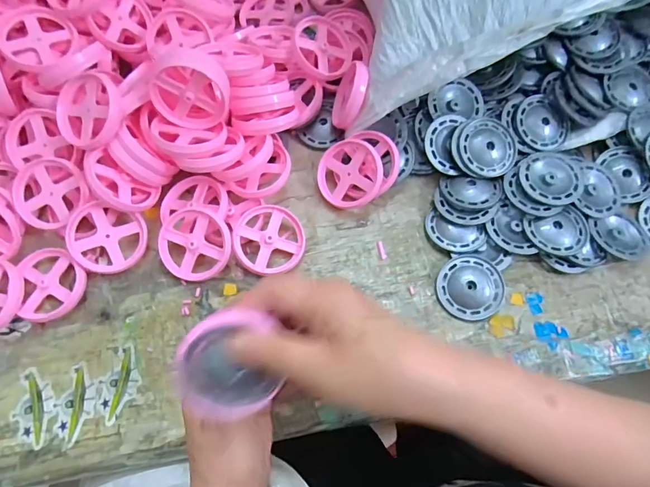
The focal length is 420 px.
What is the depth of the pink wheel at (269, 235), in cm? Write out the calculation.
Edge pixels: (232, 239), (306, 239)
Real size ≈ 6.7 cm
Size in pixels = 306 - 232 = 74 px
Distance from the camera = focal length × real size / size in pixels = 420 × 6.7 / 74 = 38.0 cm
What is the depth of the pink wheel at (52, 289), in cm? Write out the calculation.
Edge pixels: (51, 248), (51, 320)
Real size ≈ 6.3 cm
Size in pixels = 320 - 248 = 72 px
Distance from the camera = focal length × real size / size in pixels = 420 × 6.3 / 72 = 36.8 cm
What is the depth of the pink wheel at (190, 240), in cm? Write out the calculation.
Edge pixels: (157, 244), (232, 244)
Real size ≈ 6.6 cm
Size in pixels = 232 - 157 = 75 px
Distance from the camera = focal length × real size / size in pixels = 420 × 6.6 / 75 = 37.0 cm
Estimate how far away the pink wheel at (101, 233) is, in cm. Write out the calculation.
Edge pixels: (64, 237), (147, 237)
Real size ≈ 7.5 cm
Size in pixels = 147 - 64 = 83 px
Distance from the camera = focal length × real size / size in pixels = 420 × 7.5 / 83 = 38.0 cm
